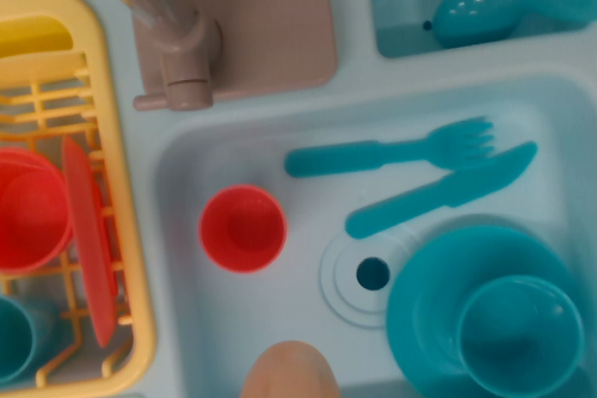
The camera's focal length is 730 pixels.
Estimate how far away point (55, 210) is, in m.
0.380
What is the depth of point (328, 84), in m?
0.320
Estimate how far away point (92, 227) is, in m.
0.305
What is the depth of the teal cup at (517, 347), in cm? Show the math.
Real span ~ 5.9 cm
Edge pixels: (474, 380), (575, 305)
Span in the image = sqrt((575 - 474)**2 + (380 - 305)**2) = 126 px
Distance from the camera = focal length * real span / span in the image = 730 * 5.9 / 126 = 34.2 cm
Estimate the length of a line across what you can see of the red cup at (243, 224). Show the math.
Real span ~ 4.1 cm
Edge pixels: (243, 185), (243, 273)
Span in the image = 273 - 185 = 88 px
